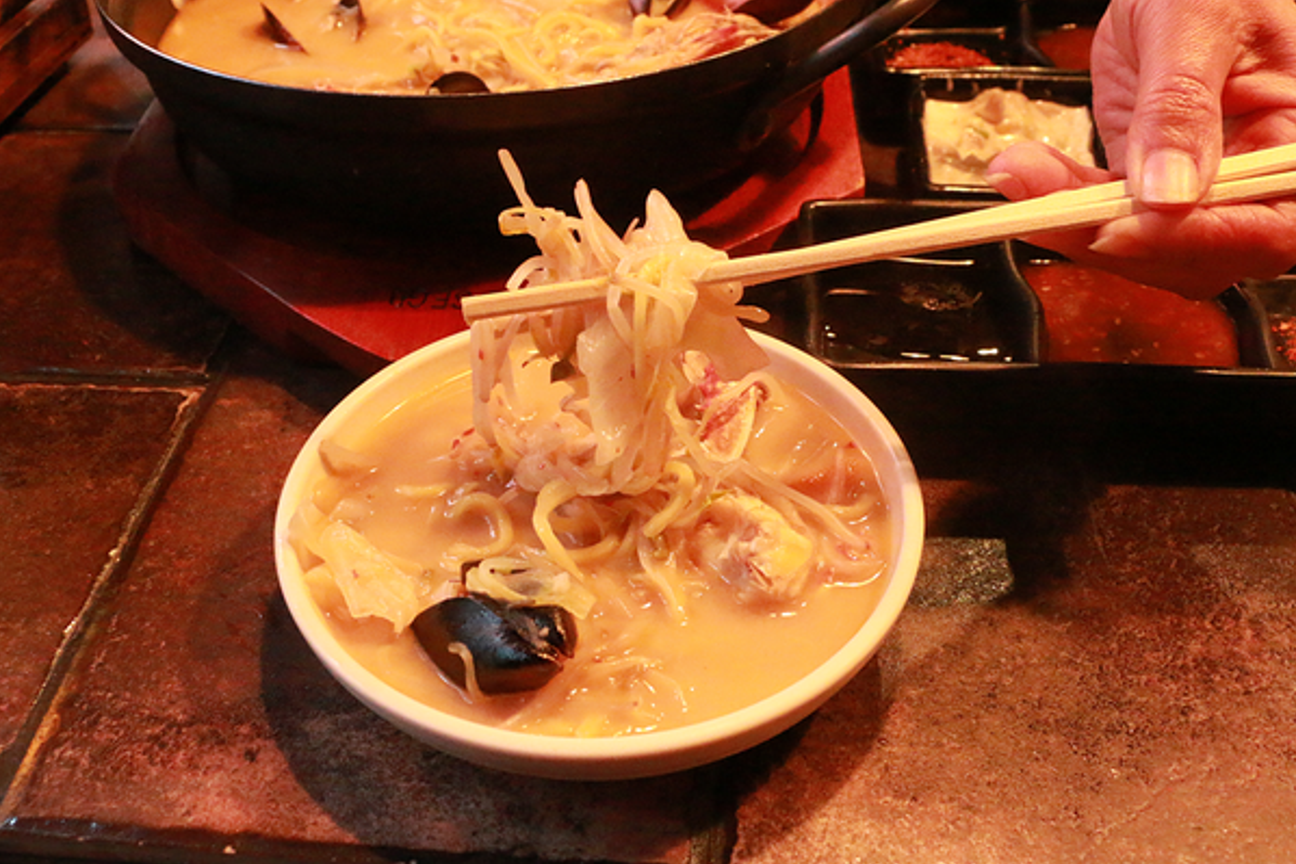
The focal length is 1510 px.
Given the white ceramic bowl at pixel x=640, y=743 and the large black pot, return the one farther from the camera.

The large black pot.

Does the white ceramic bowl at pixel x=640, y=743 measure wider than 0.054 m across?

Yes.

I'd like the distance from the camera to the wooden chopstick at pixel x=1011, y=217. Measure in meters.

Approximately 0.349 m.

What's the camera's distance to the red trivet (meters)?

Approximately 0.460 m.

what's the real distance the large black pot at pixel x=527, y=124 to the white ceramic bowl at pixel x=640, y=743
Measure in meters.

Approximately 0.180 m.

